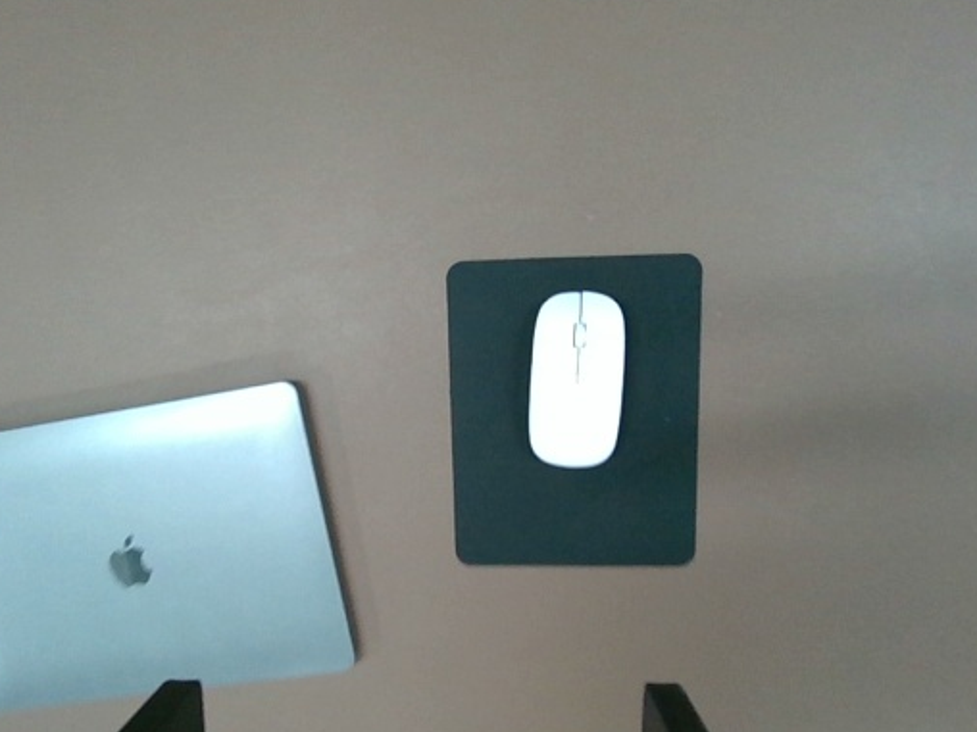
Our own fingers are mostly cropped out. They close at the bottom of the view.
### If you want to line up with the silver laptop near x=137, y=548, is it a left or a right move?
left

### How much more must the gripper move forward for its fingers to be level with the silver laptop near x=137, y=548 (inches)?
14.4 inches

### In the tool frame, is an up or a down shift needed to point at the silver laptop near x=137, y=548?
down

